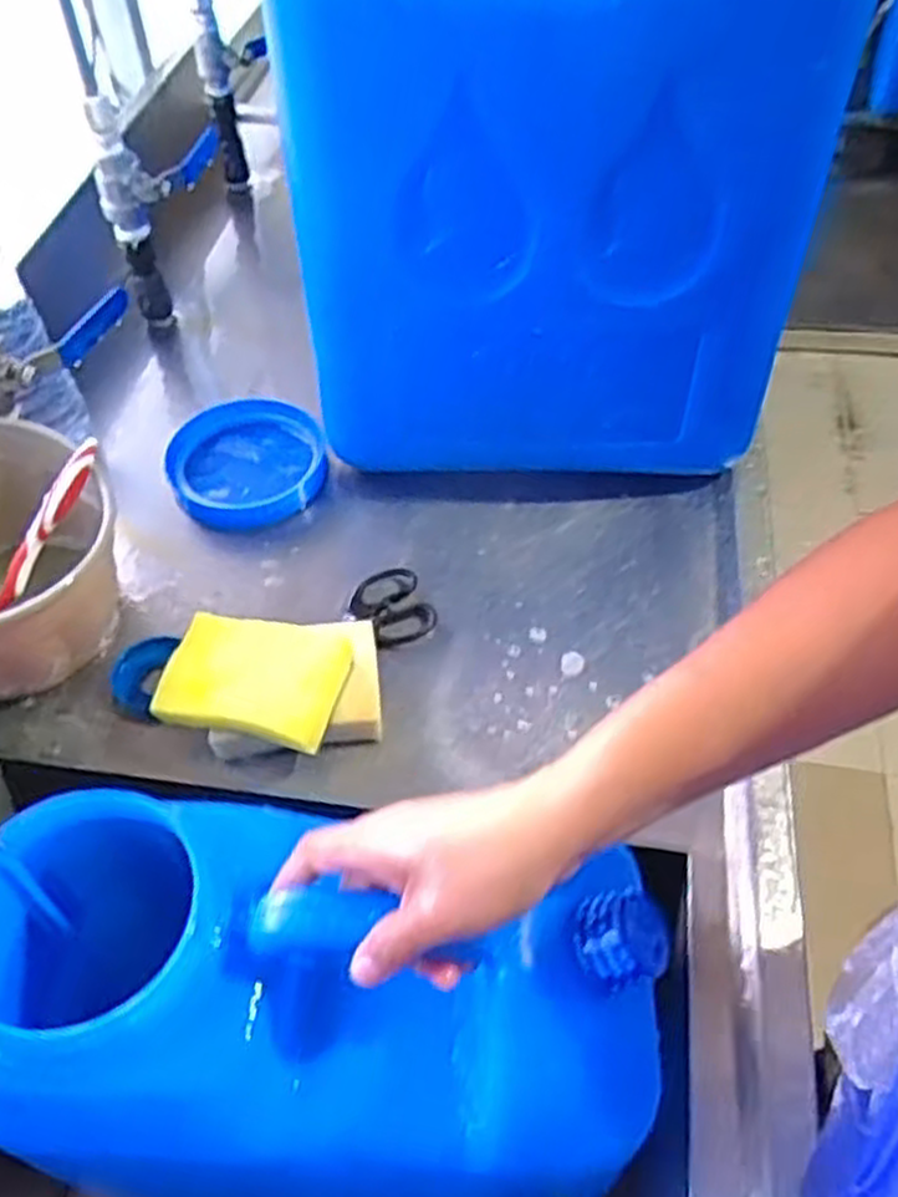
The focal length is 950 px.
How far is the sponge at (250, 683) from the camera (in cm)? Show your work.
Endpoints: (169, 659), (340, 697)
True size ≈ 10.5 cm
Size in pixels = √((340 − 169)² + (697 − 659)²) = 175 px
Distance = focal length × true size / size in pixels = 950 × 10.5 / 175 = 57.0 cm
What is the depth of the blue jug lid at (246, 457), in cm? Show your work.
Endpoints: (163, 465), (329, 465)
True size ≈ 12.7 cm
Size in pixels = 329 − 163 = 166 px
Distance = focal length × true size / size in pixels = 950 × 12.7 / 166 = 72.7 cm
